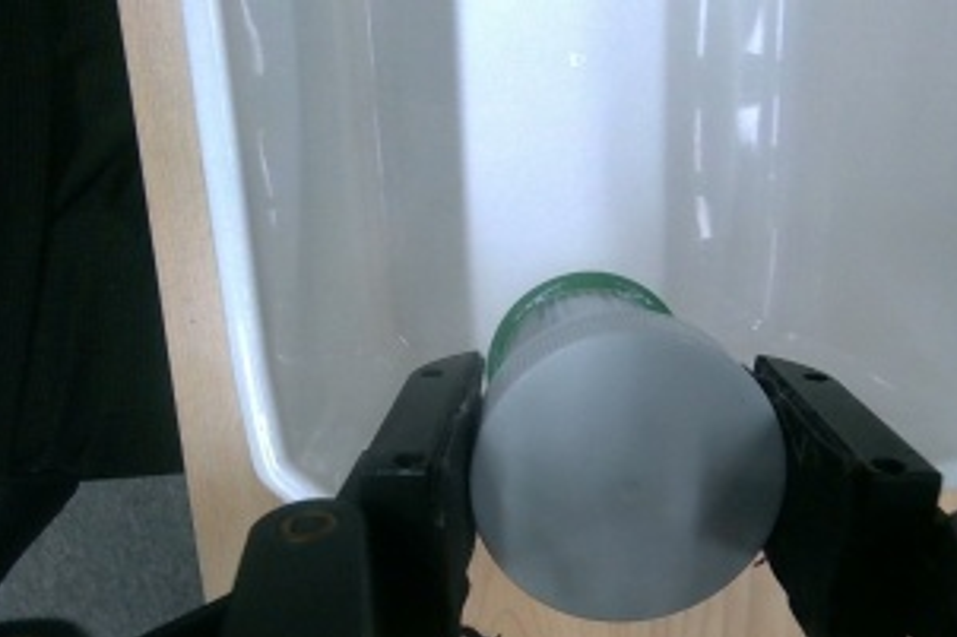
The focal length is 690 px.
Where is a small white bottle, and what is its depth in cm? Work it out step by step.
Location: (629, 451)
Endpoints: (481, 427), (784, 475)
Span in pixels = √((784 − 481)² + (475 − 427)²) = 307 px
True span ≈ 3.9 cm
Depth = focal length × true span / span in pixels = 690 × 3.9 / 307 = 8.8 cm
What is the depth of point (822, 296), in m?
0.278
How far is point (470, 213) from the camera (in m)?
0.261
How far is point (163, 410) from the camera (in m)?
0.318
